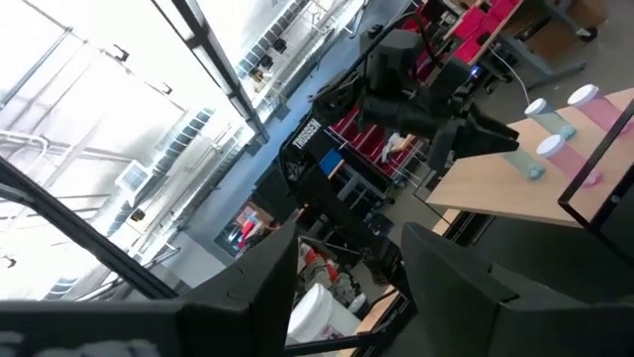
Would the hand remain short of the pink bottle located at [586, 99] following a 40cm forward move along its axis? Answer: no
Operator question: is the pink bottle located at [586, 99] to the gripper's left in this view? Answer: no
